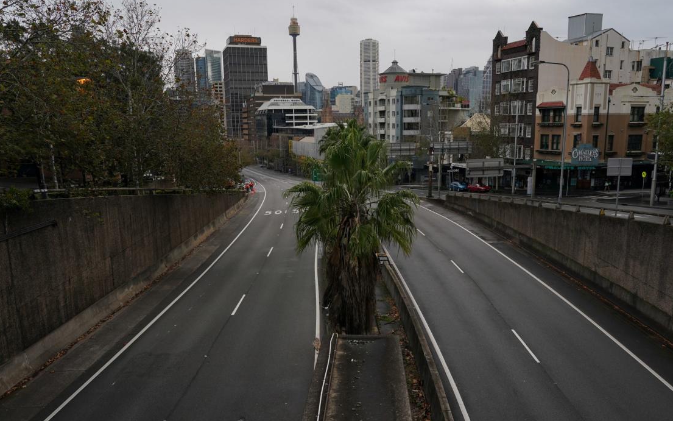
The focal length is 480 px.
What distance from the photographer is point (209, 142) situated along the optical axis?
104 feet

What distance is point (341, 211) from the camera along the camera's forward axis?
1592 cm

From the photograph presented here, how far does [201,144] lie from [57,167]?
30.9ft

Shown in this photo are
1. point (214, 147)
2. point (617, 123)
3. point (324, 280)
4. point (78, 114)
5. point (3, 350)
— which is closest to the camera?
point (3, 350)

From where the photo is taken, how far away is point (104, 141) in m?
22.3

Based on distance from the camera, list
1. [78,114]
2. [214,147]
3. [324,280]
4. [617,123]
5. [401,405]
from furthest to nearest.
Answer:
[617,123]
[214,147]
[324,280]
[78,114]
[401,405]

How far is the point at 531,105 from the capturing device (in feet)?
216

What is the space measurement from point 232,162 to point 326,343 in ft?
76.7

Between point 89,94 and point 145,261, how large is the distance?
10243 mm

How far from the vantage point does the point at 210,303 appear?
2344 centimetres

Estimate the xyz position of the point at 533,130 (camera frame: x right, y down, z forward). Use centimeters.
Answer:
(2717, -1096, 6512)

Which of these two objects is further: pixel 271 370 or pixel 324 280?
pixel 324 280

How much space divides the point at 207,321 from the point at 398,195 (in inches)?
423

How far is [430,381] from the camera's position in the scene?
548 inches

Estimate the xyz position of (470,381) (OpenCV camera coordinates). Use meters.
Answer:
(4.45, 5.67, 15.59)

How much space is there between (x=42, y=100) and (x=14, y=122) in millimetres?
1636

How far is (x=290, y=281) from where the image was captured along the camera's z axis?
27.0 meters

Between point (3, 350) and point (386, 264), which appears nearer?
point (3, 350)

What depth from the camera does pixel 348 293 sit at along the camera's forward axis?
1512 cm

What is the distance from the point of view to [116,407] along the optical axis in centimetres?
1401

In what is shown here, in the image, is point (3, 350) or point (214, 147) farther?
point (214, 147)

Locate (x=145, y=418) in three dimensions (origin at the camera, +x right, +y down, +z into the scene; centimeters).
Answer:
(-536, 587, 1335)

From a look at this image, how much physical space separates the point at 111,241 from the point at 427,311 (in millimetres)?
15034
